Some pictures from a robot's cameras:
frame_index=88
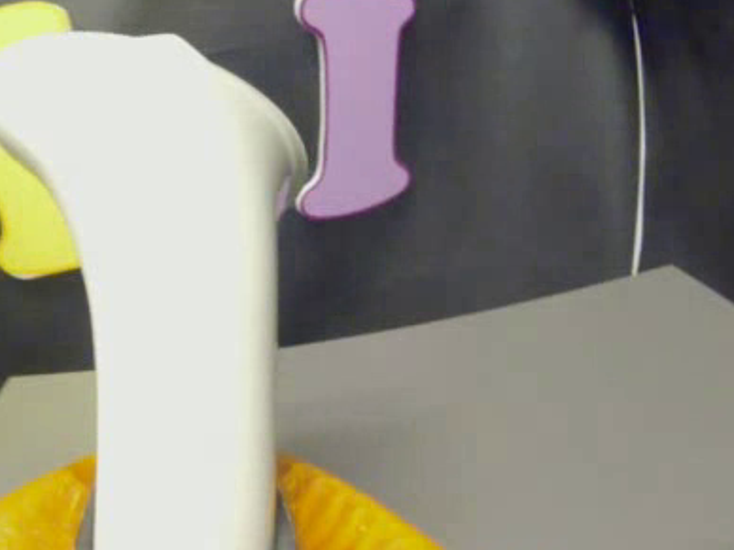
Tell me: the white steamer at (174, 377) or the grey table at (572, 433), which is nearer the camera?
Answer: the white steamer
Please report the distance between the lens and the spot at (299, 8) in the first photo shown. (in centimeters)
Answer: approx. 62.1 centimetres
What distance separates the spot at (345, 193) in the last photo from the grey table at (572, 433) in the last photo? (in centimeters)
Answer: approx. 48.9 centimetres
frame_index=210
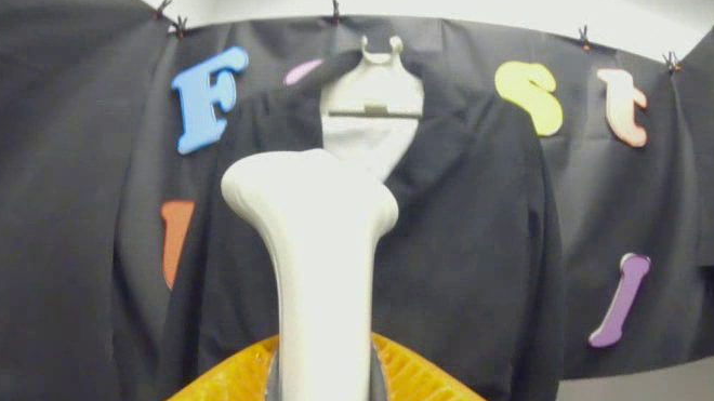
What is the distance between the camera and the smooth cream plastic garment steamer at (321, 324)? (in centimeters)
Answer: approx. 11.2 centimetres
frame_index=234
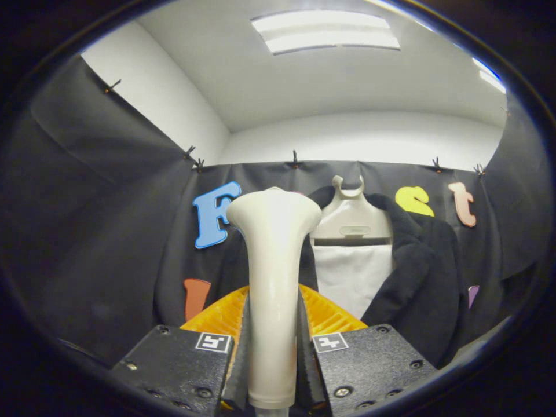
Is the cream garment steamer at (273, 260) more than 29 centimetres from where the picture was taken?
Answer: no
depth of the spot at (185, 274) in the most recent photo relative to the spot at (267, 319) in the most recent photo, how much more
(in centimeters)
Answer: approx. 57.8 centimetres
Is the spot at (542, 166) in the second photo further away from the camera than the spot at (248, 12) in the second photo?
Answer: no
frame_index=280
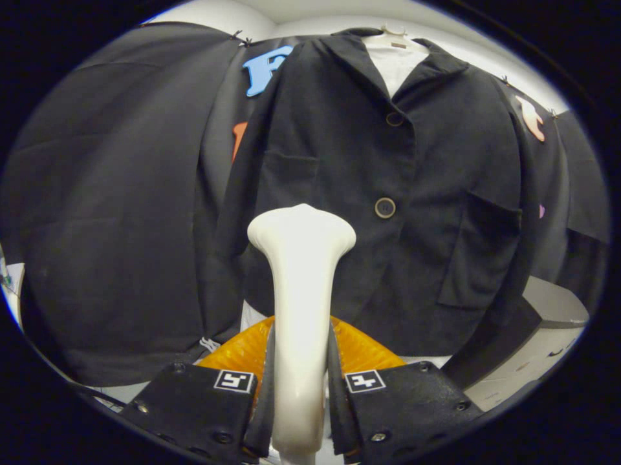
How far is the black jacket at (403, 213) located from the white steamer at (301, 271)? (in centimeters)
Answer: approx. 15.8 centimetres
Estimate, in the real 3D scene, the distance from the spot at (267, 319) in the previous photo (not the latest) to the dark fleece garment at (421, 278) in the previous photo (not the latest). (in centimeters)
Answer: approx. 21.0 centimetres
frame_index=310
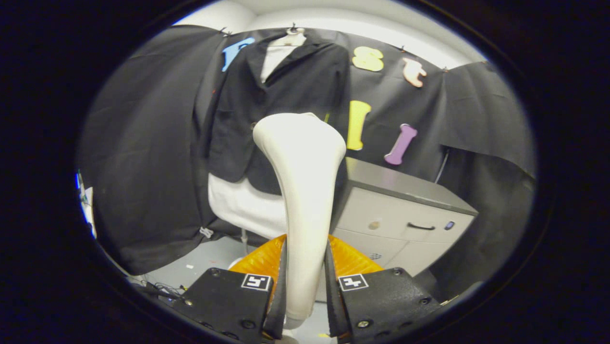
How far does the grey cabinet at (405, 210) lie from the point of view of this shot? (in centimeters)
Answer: approx. 35.9 centimetres
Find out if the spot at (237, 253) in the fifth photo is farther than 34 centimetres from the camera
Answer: yes
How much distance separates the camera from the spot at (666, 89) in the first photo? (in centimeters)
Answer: approx. 63.9 centimetres
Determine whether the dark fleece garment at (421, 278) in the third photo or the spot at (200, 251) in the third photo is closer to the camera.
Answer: the dark fleece garment at (421, 278) in the third photo
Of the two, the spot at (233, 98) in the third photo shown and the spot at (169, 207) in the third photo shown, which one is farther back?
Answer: the spot at (233, 98) in the third photo shown
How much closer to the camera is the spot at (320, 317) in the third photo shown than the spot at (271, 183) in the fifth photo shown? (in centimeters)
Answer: 38.9 centimetres
